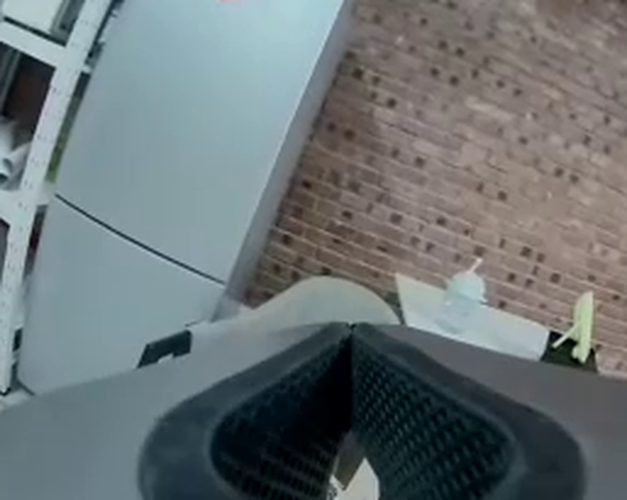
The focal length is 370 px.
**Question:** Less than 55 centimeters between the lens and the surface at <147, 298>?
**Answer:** no

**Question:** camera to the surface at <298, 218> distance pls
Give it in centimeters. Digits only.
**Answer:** 143.7

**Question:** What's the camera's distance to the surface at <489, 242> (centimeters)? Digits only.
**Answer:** 139.2

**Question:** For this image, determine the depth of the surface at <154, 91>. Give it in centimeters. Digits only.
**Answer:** 77.2

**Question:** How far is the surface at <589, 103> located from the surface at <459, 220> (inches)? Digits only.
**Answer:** 29.9

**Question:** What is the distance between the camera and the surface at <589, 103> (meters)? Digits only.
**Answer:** 1.211

